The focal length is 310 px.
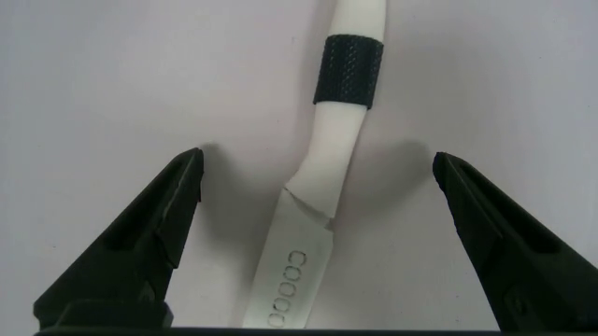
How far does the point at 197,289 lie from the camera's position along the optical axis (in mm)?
158

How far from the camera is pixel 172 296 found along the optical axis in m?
0.158

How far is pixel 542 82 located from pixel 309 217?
0.474ft

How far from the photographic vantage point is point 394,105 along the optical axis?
6.26 inches

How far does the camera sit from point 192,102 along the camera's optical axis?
0.509 feet

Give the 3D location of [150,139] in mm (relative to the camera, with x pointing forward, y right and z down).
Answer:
(155, -75, -14)

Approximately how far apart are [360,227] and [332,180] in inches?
1.27

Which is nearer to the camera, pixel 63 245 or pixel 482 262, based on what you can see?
pixel 482 262

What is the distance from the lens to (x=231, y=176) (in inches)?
6.18

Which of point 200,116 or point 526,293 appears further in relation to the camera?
point 200,116

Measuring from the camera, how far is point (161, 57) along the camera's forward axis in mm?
154

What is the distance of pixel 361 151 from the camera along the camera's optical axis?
0.159 m

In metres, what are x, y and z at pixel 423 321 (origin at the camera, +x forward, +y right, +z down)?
(0.163, 0.068, 0.083)

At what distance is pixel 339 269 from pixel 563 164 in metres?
0.134

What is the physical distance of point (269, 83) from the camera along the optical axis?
156mm

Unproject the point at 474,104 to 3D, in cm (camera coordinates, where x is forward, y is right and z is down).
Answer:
(16.1, 9.4, -3.4)

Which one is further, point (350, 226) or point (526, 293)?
point (350, 226)

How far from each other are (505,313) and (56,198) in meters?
0.195

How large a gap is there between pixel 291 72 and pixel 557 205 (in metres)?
0.160

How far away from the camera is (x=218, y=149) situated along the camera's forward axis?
15.6 cm

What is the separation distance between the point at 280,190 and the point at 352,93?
60mm
